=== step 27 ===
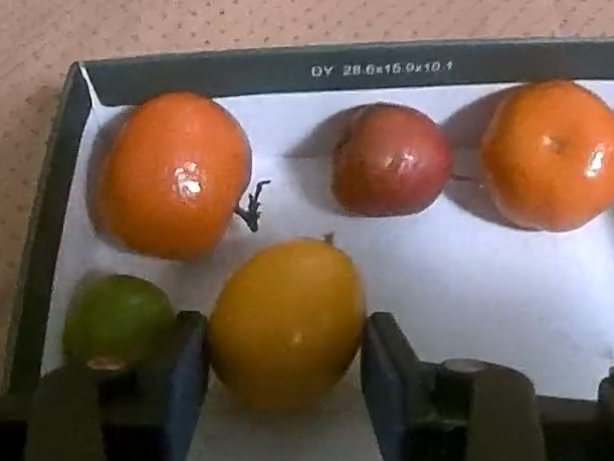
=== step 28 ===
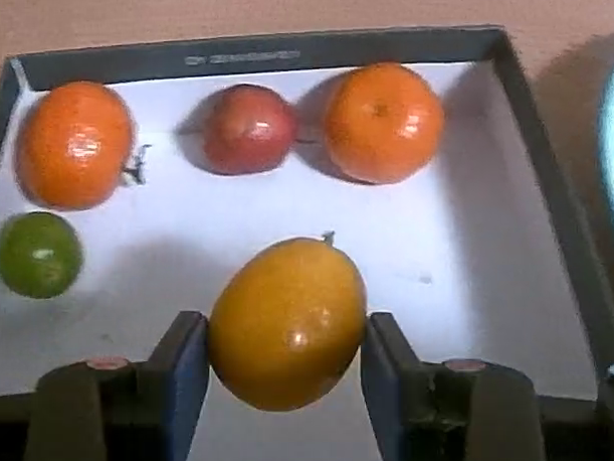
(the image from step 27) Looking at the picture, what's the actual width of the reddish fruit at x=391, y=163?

0.031 metres

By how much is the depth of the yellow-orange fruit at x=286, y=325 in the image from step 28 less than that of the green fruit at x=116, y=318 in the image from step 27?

0.030 metres

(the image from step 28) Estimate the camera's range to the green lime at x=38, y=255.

0.217 metres

